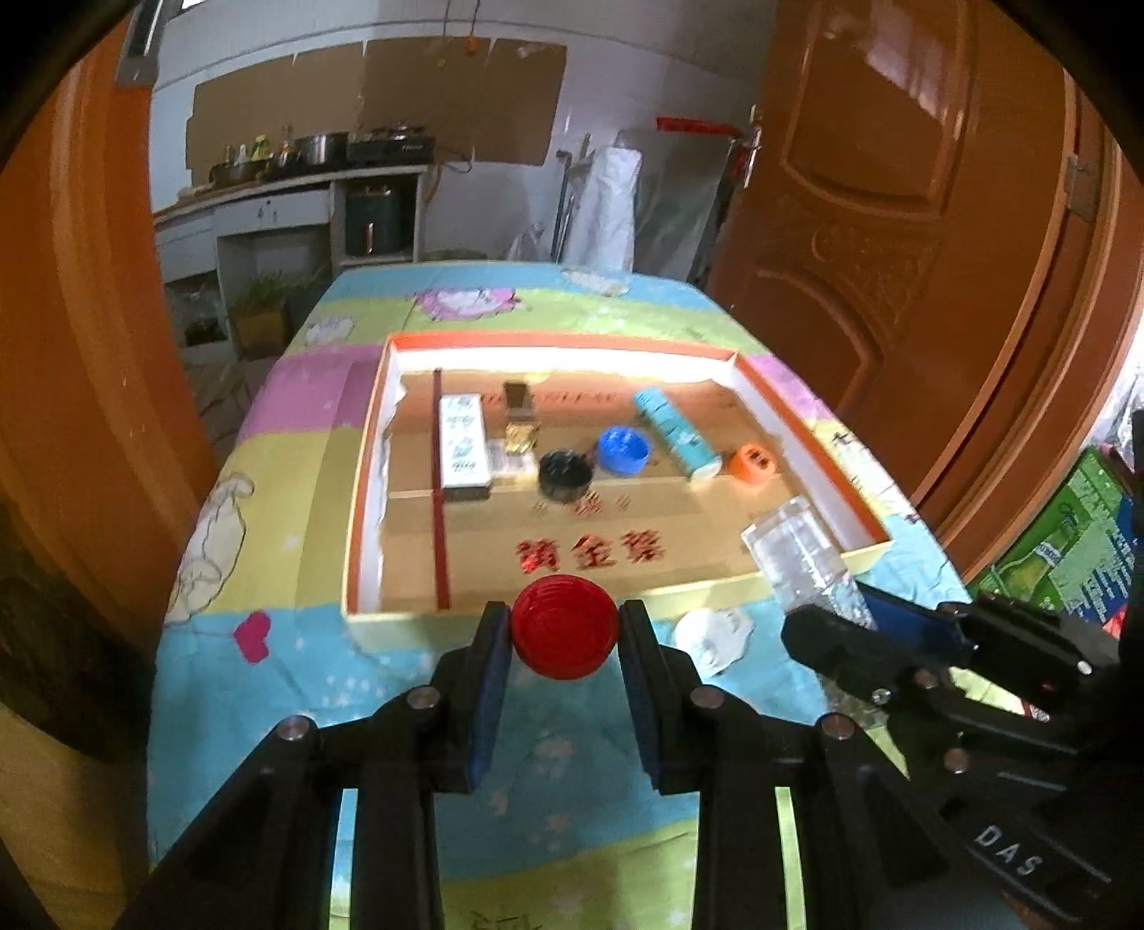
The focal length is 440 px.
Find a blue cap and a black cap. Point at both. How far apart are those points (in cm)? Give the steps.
Blue cap: at (624, 449), depth ≈ 26.1 cm
Black cap: at (565, 473), depth ≈ 23.7 cm
Offset in the image plane ≈ 3.8 cm
Depth offset = 26.1 - 23.7 = 2.4 cm
Straight-line distance = sqrt(offset in the image plane^2 + depth offset^2) = sqrt(3.8^2 + 2.4^2) = 4.5 cm
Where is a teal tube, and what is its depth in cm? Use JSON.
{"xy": [676, 430], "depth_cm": 28.2}
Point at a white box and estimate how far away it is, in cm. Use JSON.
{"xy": [465, 444], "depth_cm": 23.9}
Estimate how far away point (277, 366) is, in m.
0.303
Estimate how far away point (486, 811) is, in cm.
12.9
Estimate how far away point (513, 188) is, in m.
1.624
